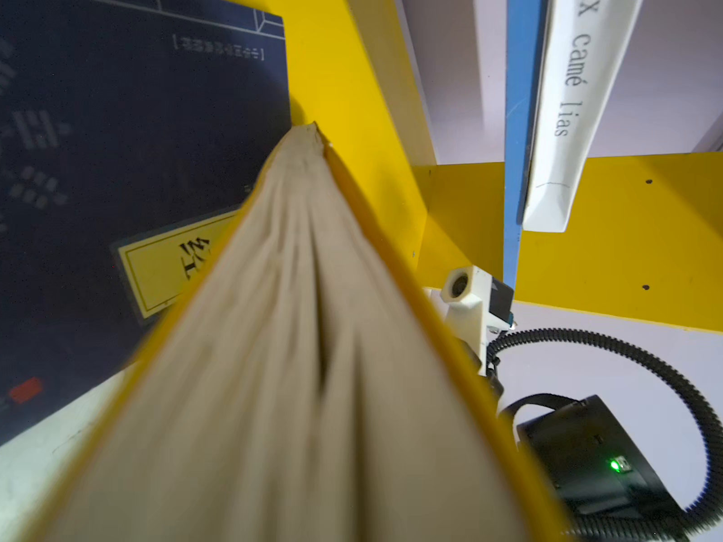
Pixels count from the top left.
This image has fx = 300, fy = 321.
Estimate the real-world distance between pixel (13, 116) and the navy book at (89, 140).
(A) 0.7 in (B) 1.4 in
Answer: (A) 0.7 in
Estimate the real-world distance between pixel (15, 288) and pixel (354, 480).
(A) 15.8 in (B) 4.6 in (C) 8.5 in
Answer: (B) 4.6 in
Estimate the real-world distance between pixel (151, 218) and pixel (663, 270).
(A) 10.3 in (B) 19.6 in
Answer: (B) 19.6 in
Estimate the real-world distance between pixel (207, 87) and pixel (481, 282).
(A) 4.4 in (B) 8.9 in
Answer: (B) 8.9 in
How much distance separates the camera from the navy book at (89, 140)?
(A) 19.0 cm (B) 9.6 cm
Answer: (B) 9.6 cm
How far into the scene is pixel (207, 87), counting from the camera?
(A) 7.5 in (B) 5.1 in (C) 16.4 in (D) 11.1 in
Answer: (B) 5.1 in
